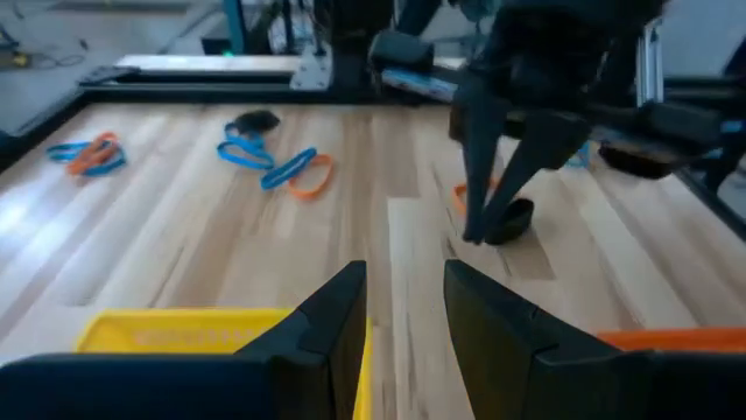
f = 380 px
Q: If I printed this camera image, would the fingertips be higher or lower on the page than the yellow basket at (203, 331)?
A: The fingertips are higher in the camera image.
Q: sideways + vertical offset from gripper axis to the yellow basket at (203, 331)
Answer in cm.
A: Aligning the claw with the yellow basket at (203, 331) in the gripper's own frame takes 11 cm to the left and 8 cm down.
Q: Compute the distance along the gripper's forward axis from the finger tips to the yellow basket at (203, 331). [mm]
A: Looks like 79 mm.
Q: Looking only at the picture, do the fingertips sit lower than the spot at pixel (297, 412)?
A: No.
